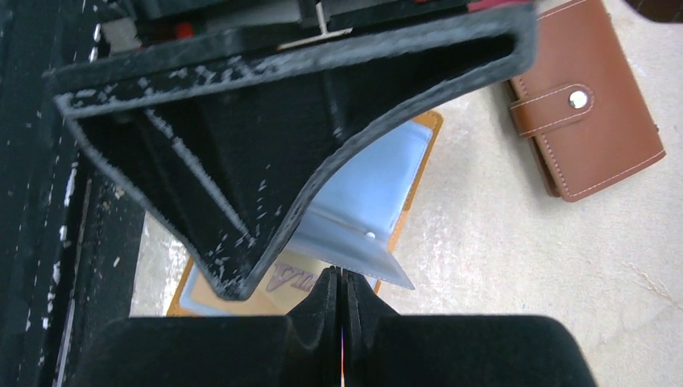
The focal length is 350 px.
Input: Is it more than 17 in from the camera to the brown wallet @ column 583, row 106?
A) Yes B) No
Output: B
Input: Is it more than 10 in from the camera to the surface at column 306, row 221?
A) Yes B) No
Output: B
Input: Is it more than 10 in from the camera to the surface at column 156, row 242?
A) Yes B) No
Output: B
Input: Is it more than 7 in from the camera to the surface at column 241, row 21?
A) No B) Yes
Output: A
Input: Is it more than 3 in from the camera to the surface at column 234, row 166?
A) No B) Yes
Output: B
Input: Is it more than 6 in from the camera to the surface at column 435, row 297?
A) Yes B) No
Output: A
